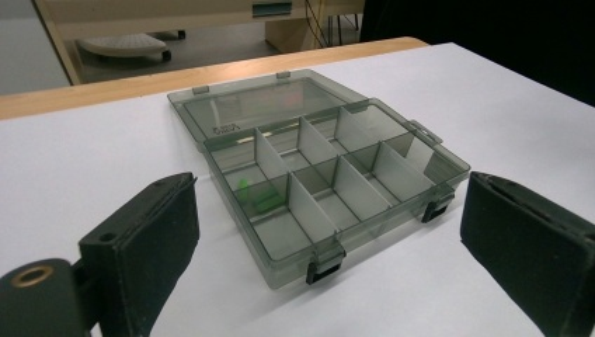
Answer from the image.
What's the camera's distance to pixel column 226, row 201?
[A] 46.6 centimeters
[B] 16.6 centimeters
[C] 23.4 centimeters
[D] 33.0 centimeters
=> C
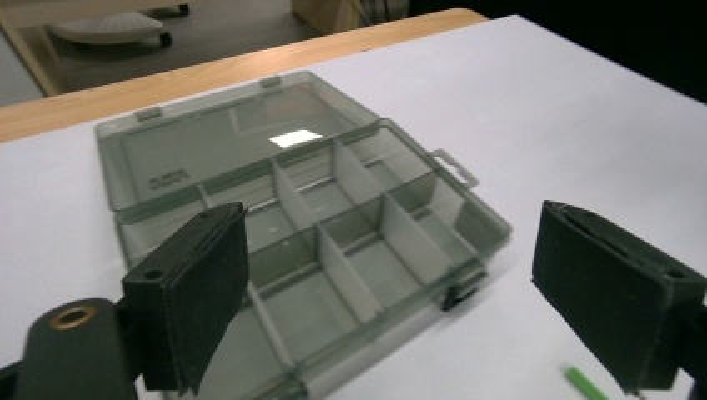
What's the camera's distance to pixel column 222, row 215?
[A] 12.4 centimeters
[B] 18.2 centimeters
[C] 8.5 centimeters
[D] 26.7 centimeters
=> C
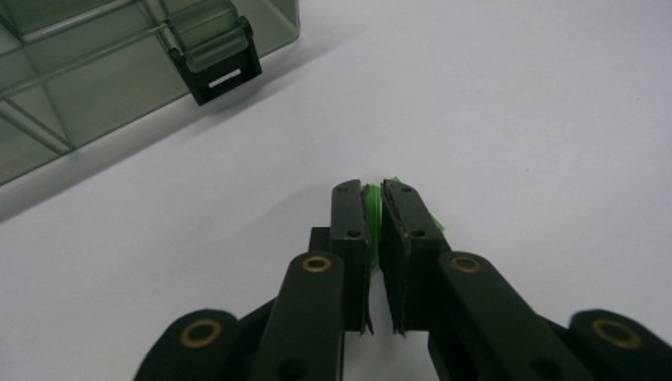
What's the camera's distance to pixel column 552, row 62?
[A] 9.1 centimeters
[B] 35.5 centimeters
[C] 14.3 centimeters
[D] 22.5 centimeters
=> C
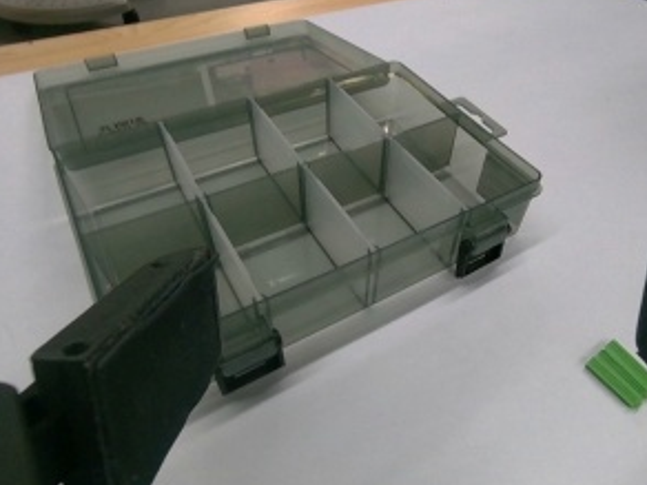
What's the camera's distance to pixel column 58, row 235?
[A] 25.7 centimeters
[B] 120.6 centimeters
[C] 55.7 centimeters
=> A
